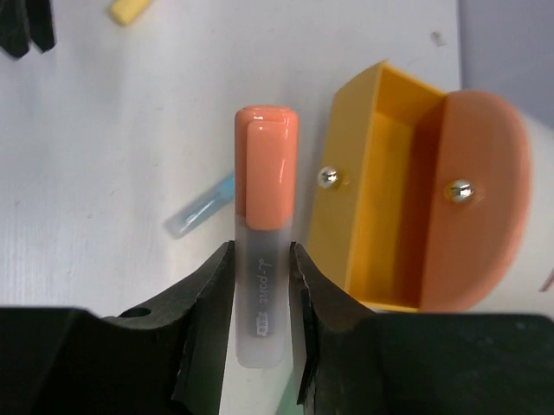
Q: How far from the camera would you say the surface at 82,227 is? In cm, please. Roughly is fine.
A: That's 36 cm.
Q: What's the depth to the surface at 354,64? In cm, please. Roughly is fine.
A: Looks like 52 cm.
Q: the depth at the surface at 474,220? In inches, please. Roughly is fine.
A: About 11 in.
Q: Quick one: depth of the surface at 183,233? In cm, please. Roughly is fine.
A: Close to 40 cm.
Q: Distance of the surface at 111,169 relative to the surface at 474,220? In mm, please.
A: approx 365 mm
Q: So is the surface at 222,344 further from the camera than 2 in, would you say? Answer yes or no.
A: yes
